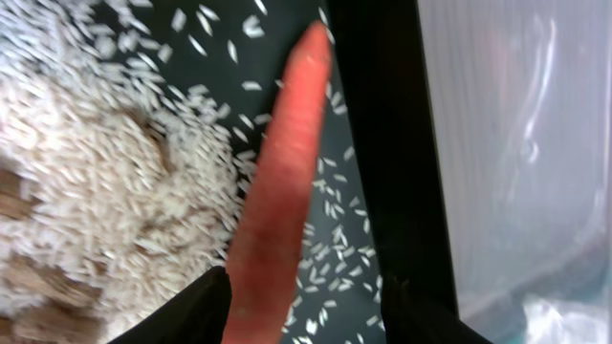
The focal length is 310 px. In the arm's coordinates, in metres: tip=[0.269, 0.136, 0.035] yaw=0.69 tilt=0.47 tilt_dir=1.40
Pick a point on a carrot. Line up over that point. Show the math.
Carrot: at (266, 245)
Spot straight below the gripper: (286, 259)
Gap right in the image ≈ -0.007 m
Gap up in the image ≈ 0.006 m
Image right, in the arm's axes = (cos(yaw), sin(yaw)) = (cos(0.69), sin(0.69)) = (0.771, 0.637)
Image up, in the arm's axes = (-sin(yaw), cos(yaw)) = (-0.637, 0.771)
Move = gap right × image right + gap up × image up = -0.007 × (0.771, 0.637) + 0.006 × (-0.637, 0.771) = (-0.009, 0.000) m
Goal = tip + move = (0.269, 0.136) + (-0.009, 0.000) = (0.260, 0.136) m
Distance to move = √((-0.009)² + 0.000²) = 0.009 m
Lined up already (within 0.02 m)? 0.009 < 0.02, so yes
